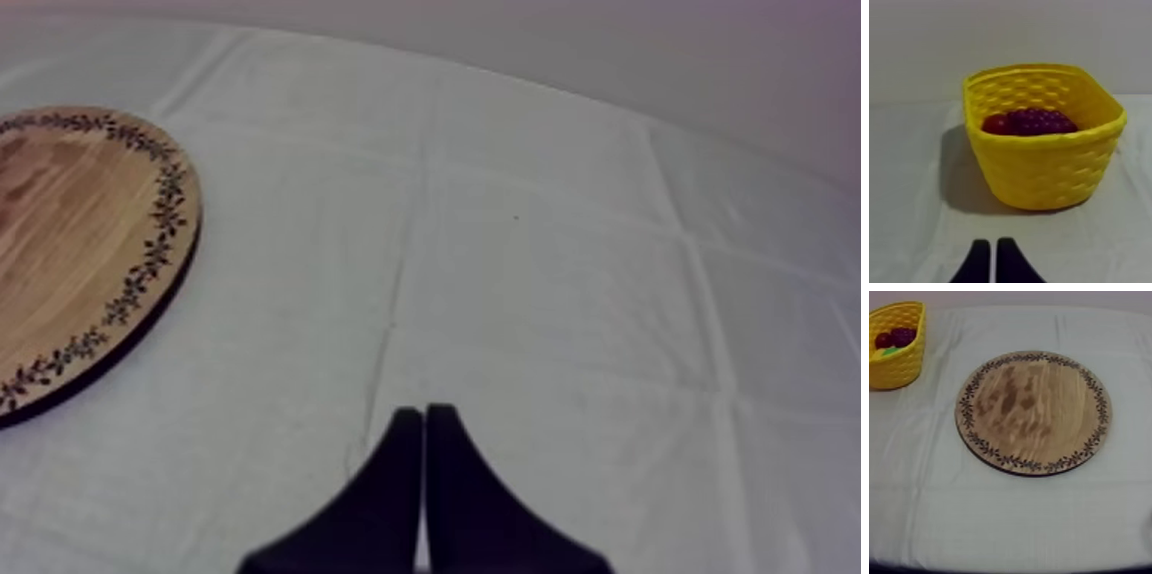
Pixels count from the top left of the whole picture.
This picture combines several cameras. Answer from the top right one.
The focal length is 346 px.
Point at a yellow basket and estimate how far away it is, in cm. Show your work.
Position in the image: (1046, 169)
Endpoints: (968, 137), (1118, 137)
Span in pixels = 1118 − 968 = 150 px
Physical span ≈ 17.0 cm
Depth = focal length × physical span / span in pixels = 346 × 17.0 / 150 = 39.2 cm
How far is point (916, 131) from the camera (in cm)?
62.6
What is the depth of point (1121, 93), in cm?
69.1
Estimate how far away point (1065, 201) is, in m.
0.413
